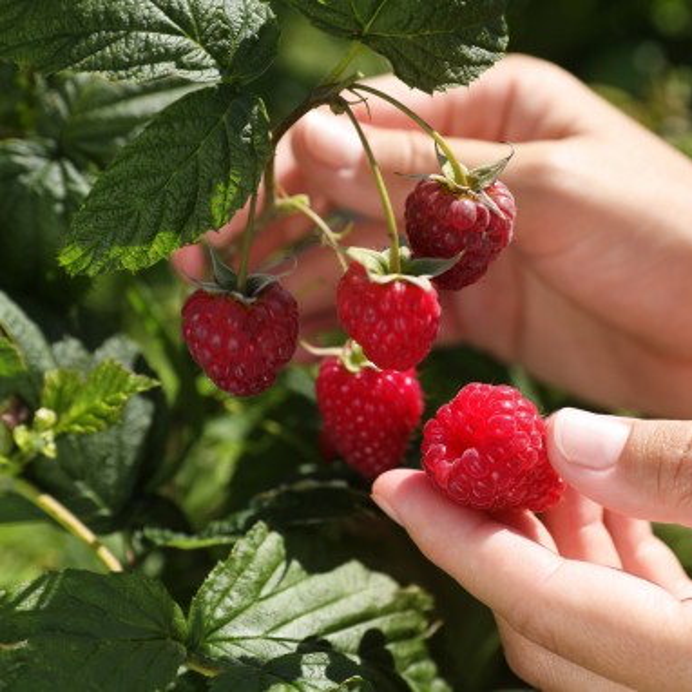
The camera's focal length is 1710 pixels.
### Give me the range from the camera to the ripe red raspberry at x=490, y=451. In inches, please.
11.1 in

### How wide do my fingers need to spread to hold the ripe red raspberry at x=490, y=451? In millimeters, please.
21 mm

